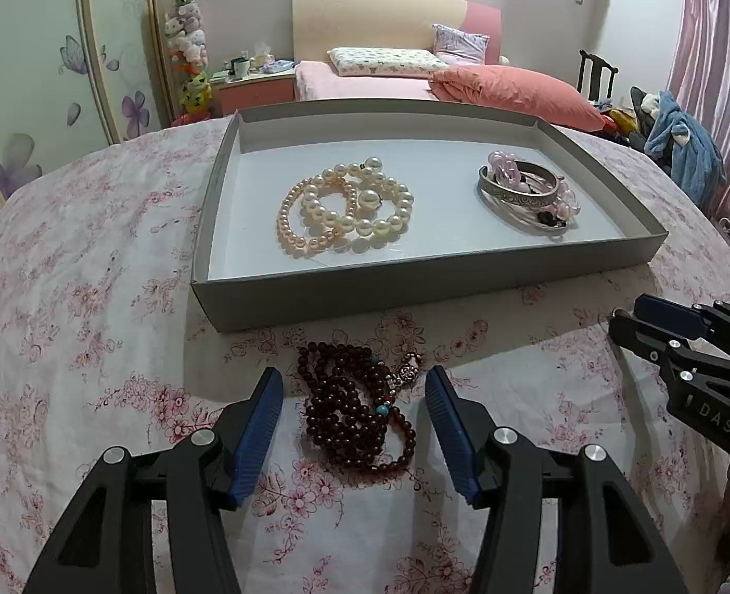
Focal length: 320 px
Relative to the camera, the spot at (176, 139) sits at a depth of 277 mm.
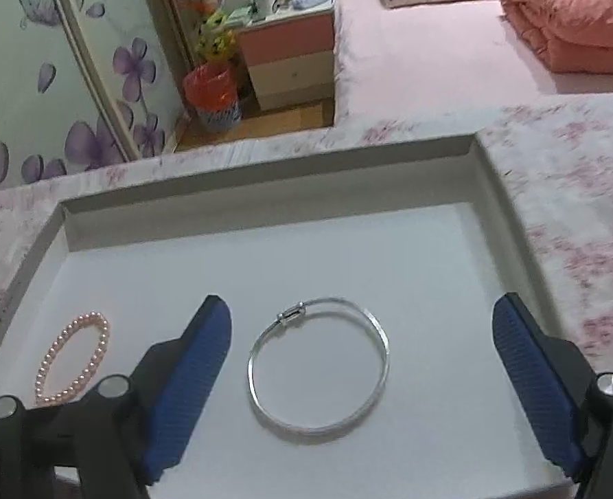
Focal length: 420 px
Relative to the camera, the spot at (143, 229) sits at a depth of 305 mm.
